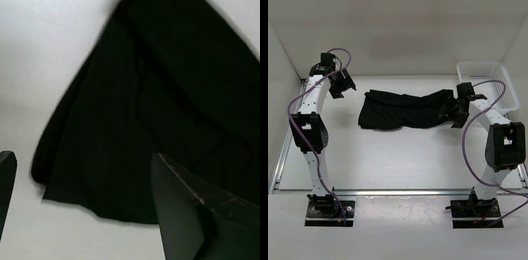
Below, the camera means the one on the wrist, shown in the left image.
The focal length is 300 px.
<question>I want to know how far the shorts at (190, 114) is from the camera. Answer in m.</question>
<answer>0.362 m</answer>
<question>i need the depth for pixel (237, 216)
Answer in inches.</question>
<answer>2.9 in</answer>
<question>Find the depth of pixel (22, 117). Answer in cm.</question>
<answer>27.4 cm</answer>
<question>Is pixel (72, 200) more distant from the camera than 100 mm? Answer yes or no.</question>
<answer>yes</answer>
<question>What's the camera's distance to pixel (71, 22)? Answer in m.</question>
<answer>0.262 m</answer>
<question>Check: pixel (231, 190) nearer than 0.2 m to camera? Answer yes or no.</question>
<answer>no</answer>
